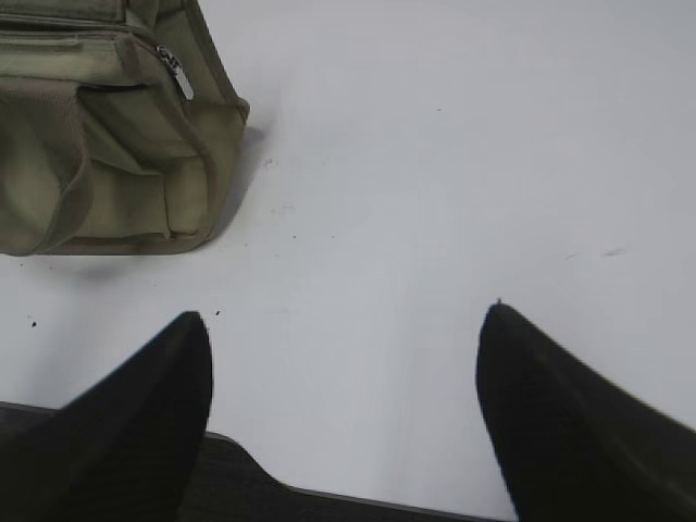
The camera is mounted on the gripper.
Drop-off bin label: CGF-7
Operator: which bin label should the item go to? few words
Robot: Bin CGF-7
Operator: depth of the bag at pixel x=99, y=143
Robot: 37.0 centimetres
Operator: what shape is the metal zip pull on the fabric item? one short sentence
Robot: It's a narrow, elongated tab.
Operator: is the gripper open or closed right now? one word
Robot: Open
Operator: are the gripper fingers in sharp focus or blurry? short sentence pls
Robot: The gripper fingers are blurry and out of focus.
